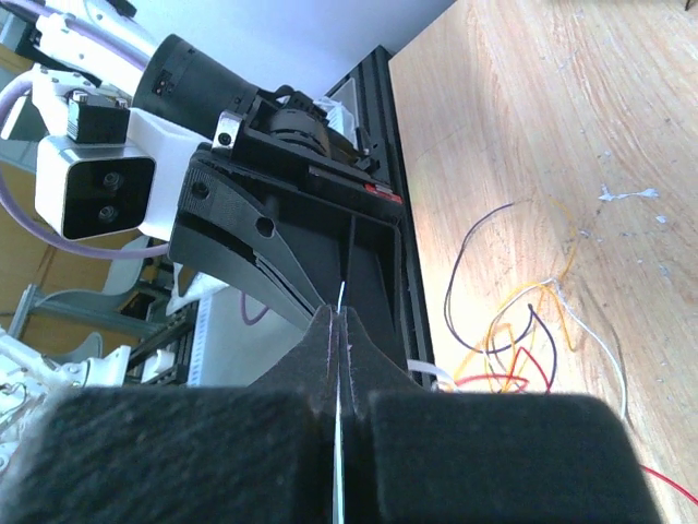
> How far from the camera would you say pixel (307, 171) is? I need it in metres. Answer in a sentence.
Measured from the camera, pixel (307, 171) is 0.205 m away.
> Report the depth value at pixel (288, 70). I need it in metres. Answer in a sentence.
Seen from the camera, pixel (288, 70) lies at a depth of 0.749 m.
> What's the camera depth reading for pixel (445, 343)? I need it in metres. Answer in a sentence.
Pixel (445, 343) has a depth from the camera of 0.406 m.
> how far pixel (206, 71) from pixel (348, 206)
I need it in metres. Answer in a sentence.
Taking depth into account, pixel (206, 71) and pixel (348, 206) are 0.126 m apart.
> Which is the more faraway one, pixel (590, 167) or pixel (348, 206)? Answer in a sentence.
In this photo, of pixel (590, 167) and pixel (348, 206), the more distant one is pixel (590, 167).
